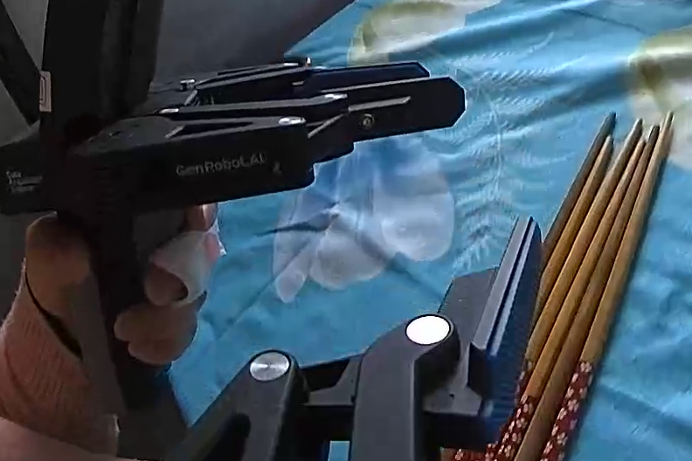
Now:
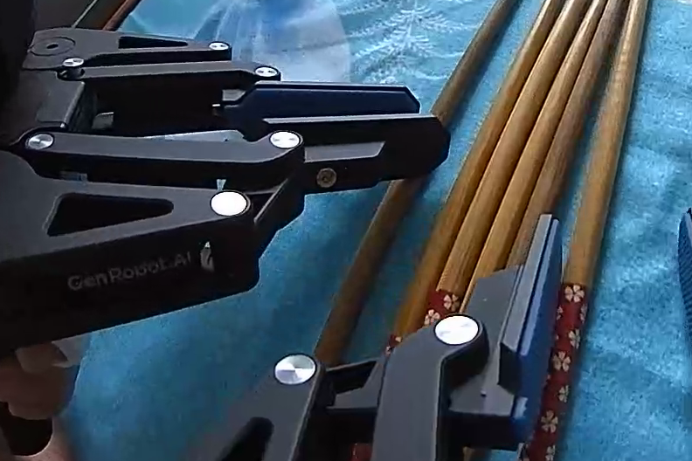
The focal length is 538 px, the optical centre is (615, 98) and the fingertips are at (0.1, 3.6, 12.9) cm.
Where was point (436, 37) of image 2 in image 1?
[516, 193]
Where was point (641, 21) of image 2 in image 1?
[655, 180]
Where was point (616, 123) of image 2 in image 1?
[630, 249]
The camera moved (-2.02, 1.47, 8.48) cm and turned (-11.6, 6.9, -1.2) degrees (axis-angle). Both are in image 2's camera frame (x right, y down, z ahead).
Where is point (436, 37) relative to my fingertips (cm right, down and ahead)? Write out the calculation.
In image 1: (516, 193)
Lens distortion: too large to triangulate
Depth ~ 18.8 cm
Right of the camera ~ -6.5 cm
Down from the camera ~ -2.2 cm
From the fingertips = (right, down, depth) - fingertips = (-6.5, -2.2, 18.8) - (0.1, 3.6, 12.9) = (-6.6, -5.8, 5.9) cm
Between the fingers? no
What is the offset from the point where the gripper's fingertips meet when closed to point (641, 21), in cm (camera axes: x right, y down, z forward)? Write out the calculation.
In image 1: (655, 180)
Lens distortion: small
Without the rotation = (655, 180) rotated by (11.6, -6.9, 1.2) degrees = (589, 70)
Disparity in x = 589 - 641 = -52 px
Pixels from centre = 589 - 615 = -26 px
Depth = (focal length * move right - pixels from centre * move ahead) / disparity = (538 * (-2.02) - (-26) * 8.48) / (-52) = (-1086.76 - (-220.48)) / (-52) = -866.28 / (-52) = 16.7 cm
Right of the camera = (x - centre x) * depth / focal length = (641 - 615) * 16.7 / 538 = 0.8 cm
Down from the camera = (y - centre y) * depth / focal length = (21 - 98) * 16.7 / 538 = -2.4 cm
From the fingertips = (right, down, depth) - fingertips = (0.8, -2.4, 16.7) - (0.1, 3.6, 12.9) = (0.7, -6.0, 3.8) cm
Between the fingers? no
